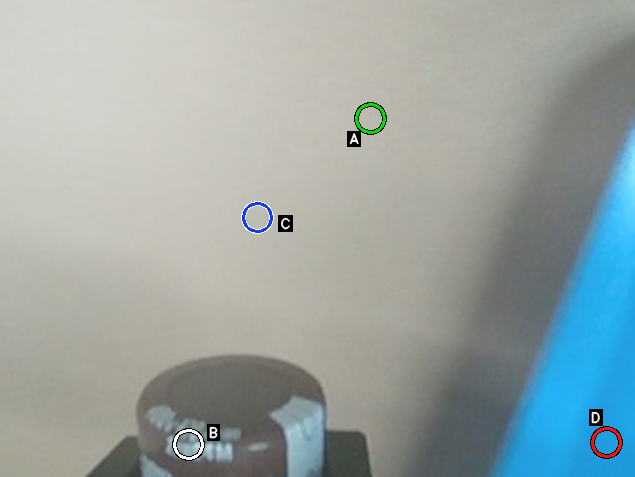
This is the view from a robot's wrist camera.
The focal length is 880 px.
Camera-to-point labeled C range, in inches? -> 8.8
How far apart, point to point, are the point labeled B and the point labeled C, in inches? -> 4.2
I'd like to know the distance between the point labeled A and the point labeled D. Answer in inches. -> 4.2
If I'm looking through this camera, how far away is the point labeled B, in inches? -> 4.8
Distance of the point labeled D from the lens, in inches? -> 9.4
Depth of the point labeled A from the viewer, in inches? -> 8.7
